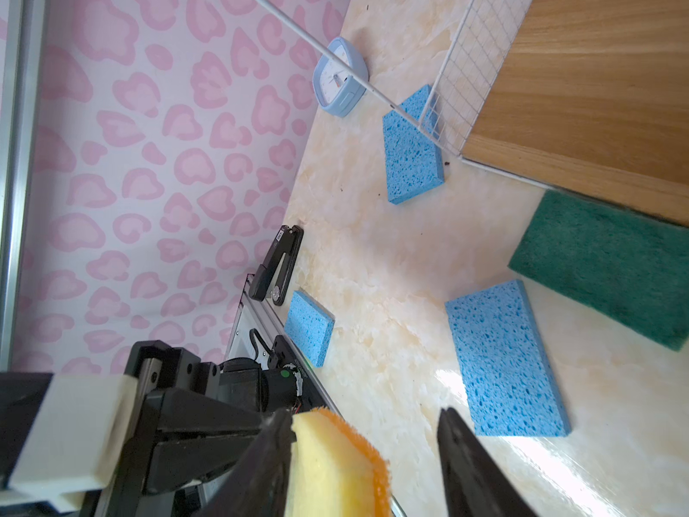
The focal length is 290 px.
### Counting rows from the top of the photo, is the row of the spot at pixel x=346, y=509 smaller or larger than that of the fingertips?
Larger.

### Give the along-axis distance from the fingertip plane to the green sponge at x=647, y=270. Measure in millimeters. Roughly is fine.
109 mm.

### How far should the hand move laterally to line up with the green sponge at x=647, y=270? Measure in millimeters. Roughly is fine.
Right: 190 mm.

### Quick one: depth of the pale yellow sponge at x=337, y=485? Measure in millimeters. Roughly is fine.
100 mm.

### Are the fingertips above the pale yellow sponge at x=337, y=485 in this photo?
Yes.

